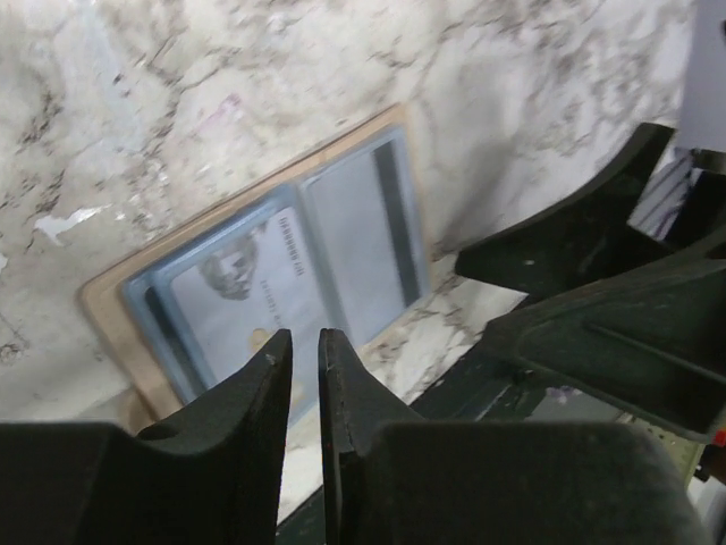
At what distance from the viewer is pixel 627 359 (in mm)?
180

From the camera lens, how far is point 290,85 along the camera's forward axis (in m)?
0.18

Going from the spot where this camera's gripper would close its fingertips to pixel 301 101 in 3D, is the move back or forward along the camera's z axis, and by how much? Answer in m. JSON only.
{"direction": "forward", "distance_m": 0.038}

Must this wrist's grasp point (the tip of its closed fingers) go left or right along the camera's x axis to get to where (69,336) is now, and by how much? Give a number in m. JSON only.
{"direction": "left", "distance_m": 0.072}

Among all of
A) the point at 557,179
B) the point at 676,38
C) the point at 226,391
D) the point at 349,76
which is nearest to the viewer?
the point at 226,391

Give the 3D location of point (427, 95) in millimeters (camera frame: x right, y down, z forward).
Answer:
(30, -85, 239)

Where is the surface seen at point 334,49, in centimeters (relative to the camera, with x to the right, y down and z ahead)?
(-1.2, -8.7, 19.1)

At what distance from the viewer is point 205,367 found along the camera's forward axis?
0.587 ft

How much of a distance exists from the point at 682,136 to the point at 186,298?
0.64 metres

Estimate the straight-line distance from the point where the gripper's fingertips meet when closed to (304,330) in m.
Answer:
0.07

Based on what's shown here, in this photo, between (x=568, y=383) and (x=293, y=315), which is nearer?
(x=568, y=383)

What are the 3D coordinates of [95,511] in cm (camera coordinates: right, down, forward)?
(-1.7, 1.5, 2.9)

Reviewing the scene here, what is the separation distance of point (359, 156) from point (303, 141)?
33 mm

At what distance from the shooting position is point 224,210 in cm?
17.3

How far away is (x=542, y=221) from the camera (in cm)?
25.9

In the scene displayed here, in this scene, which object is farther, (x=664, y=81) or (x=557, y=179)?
(x=664, y=81)

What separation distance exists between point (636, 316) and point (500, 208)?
15.6cm

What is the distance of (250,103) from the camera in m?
0.17

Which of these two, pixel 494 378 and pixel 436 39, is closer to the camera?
pixel 436 39

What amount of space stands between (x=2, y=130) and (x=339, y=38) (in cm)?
12.3

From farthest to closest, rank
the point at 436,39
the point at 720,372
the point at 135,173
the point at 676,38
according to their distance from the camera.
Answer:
the point at 676,38
the point at 436,39
the point at 720,372
the point at 135,173

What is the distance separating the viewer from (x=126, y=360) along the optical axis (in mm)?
158

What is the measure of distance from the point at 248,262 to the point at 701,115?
61.0 centimetres

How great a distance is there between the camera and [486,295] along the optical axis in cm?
33.5

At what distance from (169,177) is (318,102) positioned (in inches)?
2.69

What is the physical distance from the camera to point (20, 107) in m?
0.12

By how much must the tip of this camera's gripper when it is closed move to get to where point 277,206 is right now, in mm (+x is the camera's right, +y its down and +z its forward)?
(-16, -46, 39)
